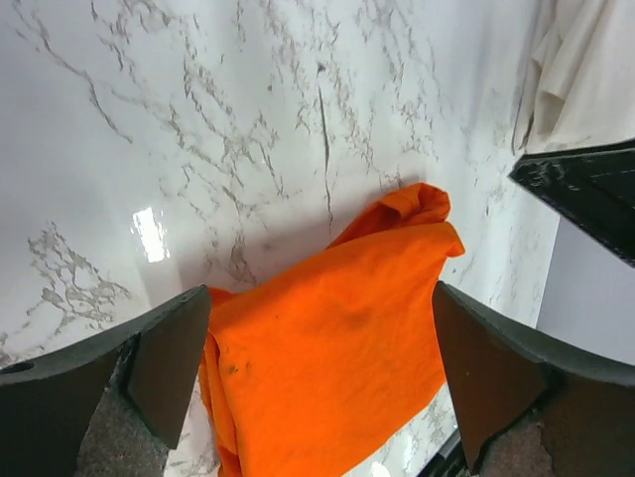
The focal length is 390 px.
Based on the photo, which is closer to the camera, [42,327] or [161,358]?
[161,358]

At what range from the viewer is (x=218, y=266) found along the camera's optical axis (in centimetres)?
21.2

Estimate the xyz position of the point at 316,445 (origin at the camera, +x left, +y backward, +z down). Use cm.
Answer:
(0.5, -26.5, 14.1)

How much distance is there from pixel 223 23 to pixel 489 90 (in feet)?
0.893

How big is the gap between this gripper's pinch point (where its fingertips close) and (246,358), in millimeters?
69

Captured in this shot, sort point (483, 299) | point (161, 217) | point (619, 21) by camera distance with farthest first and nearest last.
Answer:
point (483, 299), point (619, 21), point (161, 217)

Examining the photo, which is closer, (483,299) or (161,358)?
(161,358)

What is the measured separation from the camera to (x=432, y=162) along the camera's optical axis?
326 millimetres

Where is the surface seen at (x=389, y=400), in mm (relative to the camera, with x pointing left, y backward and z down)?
(-54, -313, 130)

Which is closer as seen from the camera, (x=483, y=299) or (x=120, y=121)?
(x=120, y=121)

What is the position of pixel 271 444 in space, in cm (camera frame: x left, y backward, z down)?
(3.1, -23.0, 12.1)

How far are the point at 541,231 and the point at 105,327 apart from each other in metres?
0.603

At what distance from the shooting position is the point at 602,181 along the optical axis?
21.1cm

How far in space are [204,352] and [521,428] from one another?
0.460 ft

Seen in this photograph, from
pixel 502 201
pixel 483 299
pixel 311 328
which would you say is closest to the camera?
pixel 311 328

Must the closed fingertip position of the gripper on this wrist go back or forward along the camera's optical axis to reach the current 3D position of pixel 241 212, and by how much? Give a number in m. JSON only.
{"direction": "forward", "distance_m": 0.063}

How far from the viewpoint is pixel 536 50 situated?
0.382 metres

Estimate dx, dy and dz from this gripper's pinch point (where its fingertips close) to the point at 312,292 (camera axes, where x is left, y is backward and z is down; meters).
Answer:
(0.004, -0.063, 0.010)

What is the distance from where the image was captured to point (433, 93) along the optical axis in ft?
0.981

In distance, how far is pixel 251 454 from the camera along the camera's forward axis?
8.56 inches

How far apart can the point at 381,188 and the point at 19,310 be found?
0.223 m

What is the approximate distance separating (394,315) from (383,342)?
0.022m

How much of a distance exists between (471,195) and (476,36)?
0.481 feet

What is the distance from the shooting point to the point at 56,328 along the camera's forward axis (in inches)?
6.50

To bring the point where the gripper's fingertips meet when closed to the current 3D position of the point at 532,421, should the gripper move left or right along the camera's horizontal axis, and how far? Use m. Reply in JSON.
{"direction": "right", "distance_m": 0.042}

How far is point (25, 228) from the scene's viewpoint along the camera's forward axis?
0.147 m

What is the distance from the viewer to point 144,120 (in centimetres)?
16.5
